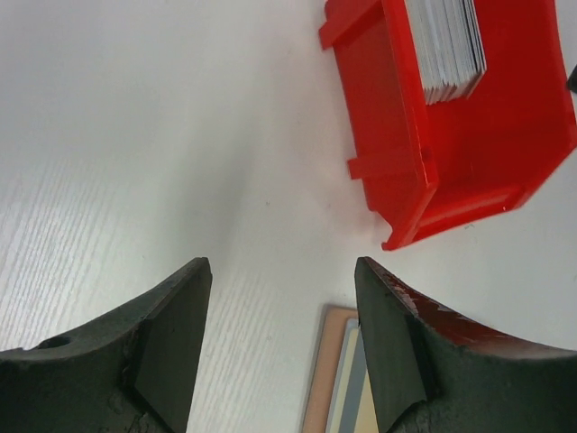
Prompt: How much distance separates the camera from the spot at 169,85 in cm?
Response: That's 23.0 centimeters.

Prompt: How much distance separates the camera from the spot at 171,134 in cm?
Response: That's 23.1 centimeters.

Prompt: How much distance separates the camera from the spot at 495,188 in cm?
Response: That's 27.1 centimeters.

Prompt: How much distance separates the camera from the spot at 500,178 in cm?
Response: That's 28.5 centimeters.

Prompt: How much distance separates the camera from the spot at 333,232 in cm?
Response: That's 26.7 centimeters.

